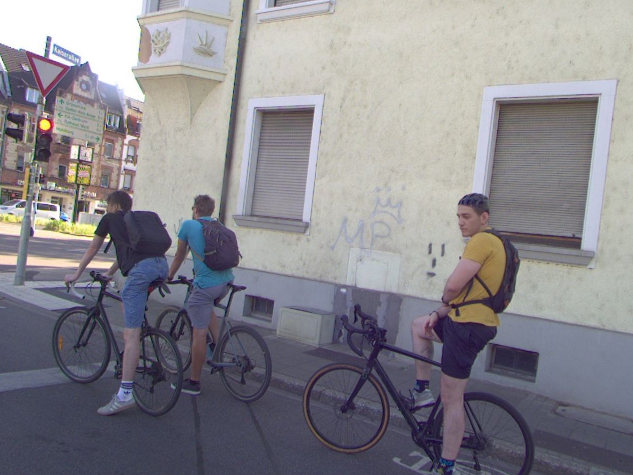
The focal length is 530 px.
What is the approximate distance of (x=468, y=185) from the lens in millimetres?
6818

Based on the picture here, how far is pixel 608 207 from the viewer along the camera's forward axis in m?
5.88

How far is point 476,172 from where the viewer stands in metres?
6.76

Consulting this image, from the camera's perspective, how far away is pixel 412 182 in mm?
7273

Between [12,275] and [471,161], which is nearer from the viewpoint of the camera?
[471,161]

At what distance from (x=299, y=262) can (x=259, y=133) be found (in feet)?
7.65

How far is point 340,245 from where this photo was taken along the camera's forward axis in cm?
784

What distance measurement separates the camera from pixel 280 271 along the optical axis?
331 inches

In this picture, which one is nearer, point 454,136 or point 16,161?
point 454,136

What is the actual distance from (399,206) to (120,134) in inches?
2591

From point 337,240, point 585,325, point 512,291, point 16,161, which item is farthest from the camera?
point 16,161

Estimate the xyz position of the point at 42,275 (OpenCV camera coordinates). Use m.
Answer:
(-6.13, 0.84, 12.13)

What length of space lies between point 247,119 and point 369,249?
3164mm

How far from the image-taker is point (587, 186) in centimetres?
616

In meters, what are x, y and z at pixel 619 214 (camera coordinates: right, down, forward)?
(3.43, -0.25, 5.83)

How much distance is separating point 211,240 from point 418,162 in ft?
11.1

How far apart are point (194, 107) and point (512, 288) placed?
299 inches

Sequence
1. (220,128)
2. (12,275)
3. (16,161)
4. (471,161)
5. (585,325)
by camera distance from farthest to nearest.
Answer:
(16,161), (12,275), (220,128), (471,161), (585,325)

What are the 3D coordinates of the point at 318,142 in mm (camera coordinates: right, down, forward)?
(41, -1401, 8151)

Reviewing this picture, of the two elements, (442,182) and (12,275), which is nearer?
(442,182)

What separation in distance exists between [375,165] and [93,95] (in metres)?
63.5

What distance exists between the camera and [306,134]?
334 inches

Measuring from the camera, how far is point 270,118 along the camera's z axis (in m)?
9.00
